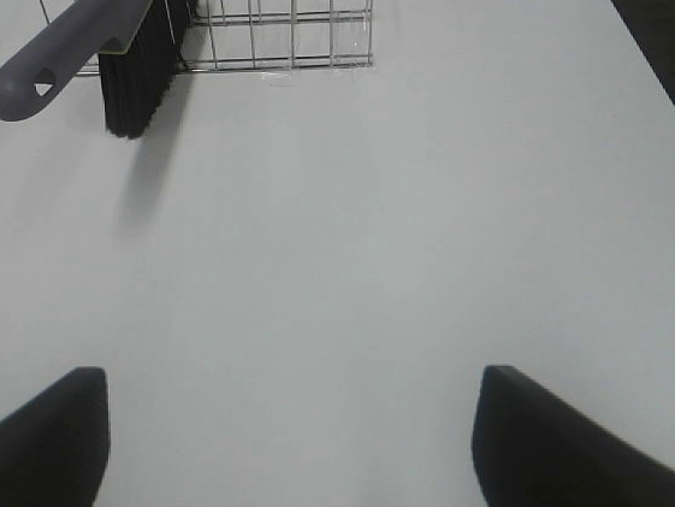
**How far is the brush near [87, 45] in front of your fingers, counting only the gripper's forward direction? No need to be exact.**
~13 inches

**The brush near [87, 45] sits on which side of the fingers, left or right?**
left

